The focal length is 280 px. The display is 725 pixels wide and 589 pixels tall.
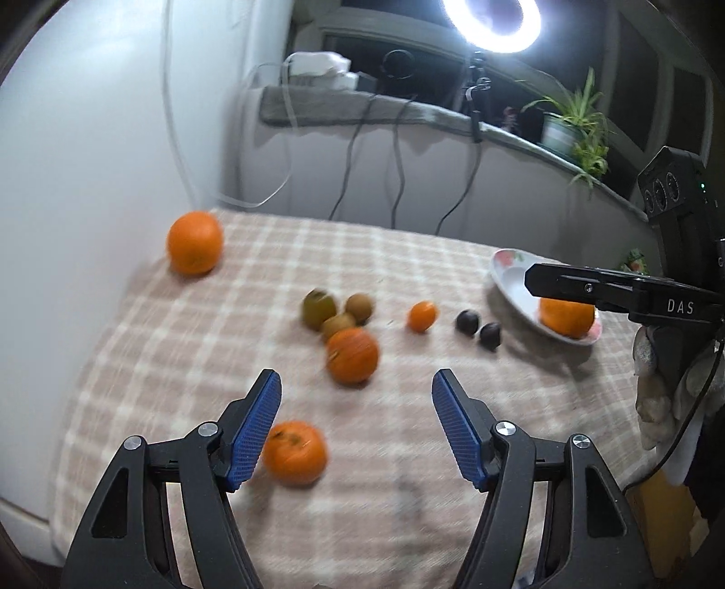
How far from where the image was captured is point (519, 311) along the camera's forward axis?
24.8 cm

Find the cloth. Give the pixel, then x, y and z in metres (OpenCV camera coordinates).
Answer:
[408,253], at (0.067, -0.062, 0.356)

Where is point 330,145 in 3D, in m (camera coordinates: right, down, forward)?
(-0.052, -0.300, 0.476)

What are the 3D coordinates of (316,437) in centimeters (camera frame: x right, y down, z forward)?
(-2.2, 7.5, 14.0)

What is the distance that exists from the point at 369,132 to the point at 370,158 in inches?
2.10

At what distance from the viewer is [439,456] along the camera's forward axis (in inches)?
6.34

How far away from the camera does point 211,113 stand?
320mm

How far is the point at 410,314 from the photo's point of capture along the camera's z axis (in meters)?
0.248

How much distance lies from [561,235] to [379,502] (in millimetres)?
777

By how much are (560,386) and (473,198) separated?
1.509 ft

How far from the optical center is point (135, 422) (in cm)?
13.5

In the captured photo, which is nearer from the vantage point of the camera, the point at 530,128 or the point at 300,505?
the point at 300,505

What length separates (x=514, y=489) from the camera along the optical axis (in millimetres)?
49

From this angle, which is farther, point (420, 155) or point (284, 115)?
point (420, 155)

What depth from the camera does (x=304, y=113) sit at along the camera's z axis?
1.383 ft

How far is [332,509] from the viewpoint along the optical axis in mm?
127

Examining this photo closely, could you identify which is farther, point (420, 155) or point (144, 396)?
point (420, 155)

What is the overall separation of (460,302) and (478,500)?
21.0 centimetres
